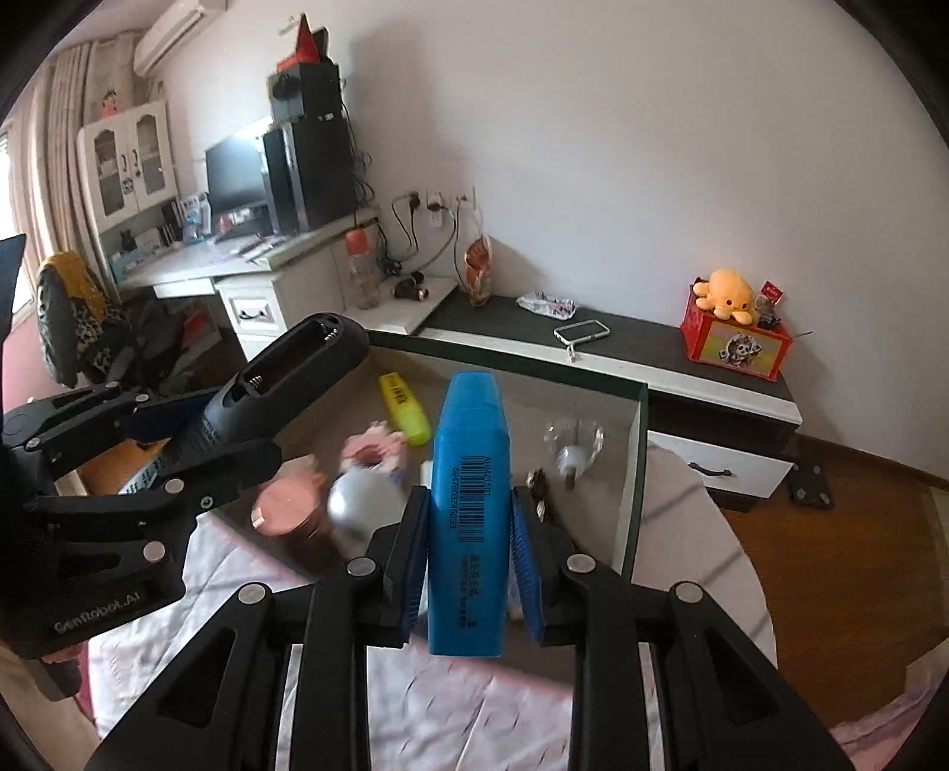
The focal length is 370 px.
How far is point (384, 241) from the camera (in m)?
1.225
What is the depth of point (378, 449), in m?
0.268
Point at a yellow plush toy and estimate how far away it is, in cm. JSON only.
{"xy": [726, 293], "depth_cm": 76.8}
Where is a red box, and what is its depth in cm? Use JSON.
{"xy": [736, 346], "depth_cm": 82.3}
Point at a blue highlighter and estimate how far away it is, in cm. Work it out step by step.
Location: (469, 523)
Opposite edges: (430, 512), (511, 516)
Apparent size = sqrt((511 - 430)^2 + (516 - 512)^2) = 81 px
Real size ≈ 2.4 cm
Distance from the camera = focal length * real size / apparent size = 370 * 2.4 / 81 = 11.0 cm
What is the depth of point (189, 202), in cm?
135.6
